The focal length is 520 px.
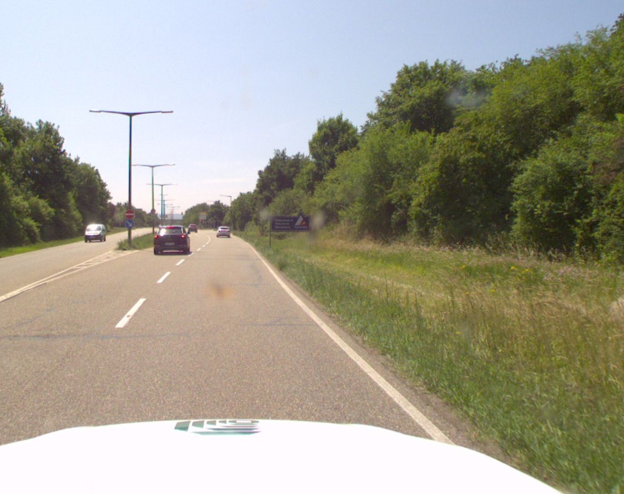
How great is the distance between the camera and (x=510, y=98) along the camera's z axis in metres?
26.1

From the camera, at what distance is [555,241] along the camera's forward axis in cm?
2206

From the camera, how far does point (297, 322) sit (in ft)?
26.3

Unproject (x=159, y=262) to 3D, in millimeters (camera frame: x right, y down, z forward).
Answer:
(-6408, 638, 20676)

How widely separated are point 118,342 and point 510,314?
192 inches

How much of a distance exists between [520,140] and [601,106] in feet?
12.6

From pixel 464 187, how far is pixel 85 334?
23.9 m

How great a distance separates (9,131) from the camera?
1545 inches

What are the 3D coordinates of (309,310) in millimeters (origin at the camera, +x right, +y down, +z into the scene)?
(-151, 1097, 9371)

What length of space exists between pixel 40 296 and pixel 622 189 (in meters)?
19.1

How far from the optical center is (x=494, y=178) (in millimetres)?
26377

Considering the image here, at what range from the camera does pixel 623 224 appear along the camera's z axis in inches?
807

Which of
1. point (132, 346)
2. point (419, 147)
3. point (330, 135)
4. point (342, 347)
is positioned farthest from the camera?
point (330, 135)

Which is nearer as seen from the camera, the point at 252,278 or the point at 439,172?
the point at 252,278

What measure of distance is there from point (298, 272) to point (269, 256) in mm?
8442

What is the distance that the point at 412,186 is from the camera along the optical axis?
105 ft

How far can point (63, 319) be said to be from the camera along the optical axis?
790 centimetres

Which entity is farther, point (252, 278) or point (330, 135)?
point (330, 135)

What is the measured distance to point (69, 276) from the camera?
590 inches

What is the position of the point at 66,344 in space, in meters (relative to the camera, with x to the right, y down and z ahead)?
(-3.20, 1.25, 6.26)

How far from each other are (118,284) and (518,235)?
1624cm

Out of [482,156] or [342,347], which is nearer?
[342,347]

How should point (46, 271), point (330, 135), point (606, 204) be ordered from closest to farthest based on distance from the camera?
point (46, 271) → point (606, 204) → point (330, 135)
